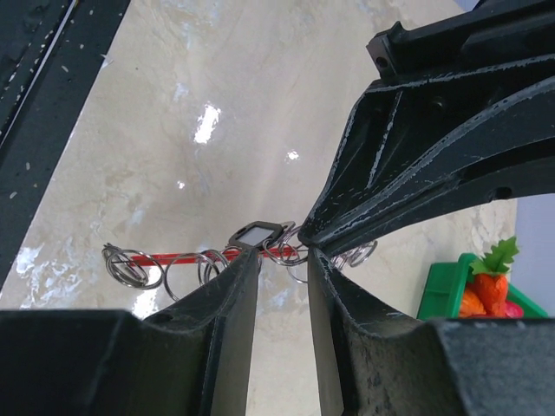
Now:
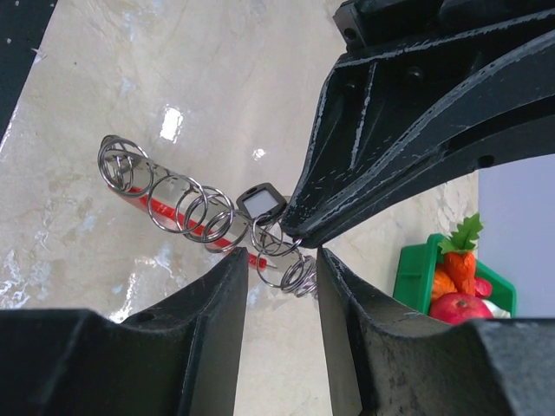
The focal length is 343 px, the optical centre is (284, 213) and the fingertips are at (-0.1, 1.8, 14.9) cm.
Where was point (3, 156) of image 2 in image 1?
[69, 151]
